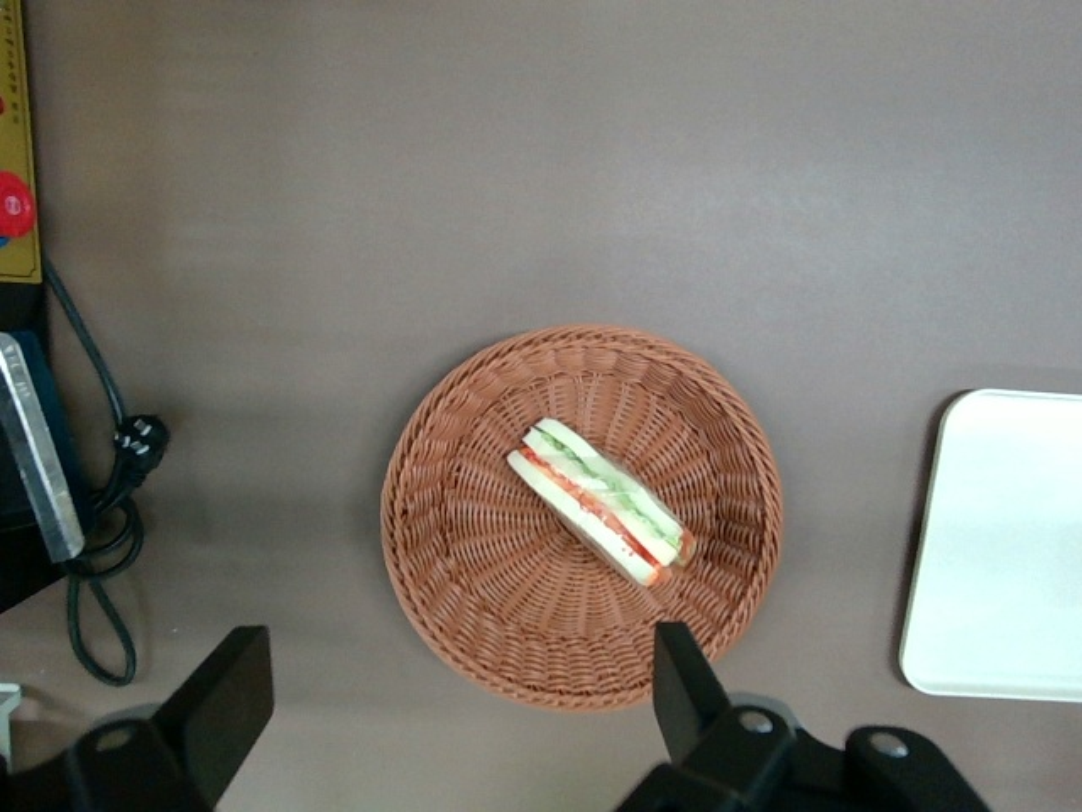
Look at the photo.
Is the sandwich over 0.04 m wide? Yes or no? yes
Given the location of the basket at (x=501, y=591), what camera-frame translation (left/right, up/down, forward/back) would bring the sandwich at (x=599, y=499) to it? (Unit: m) left by 0.072 m / down by 0.086 m / forward by 0.091 m
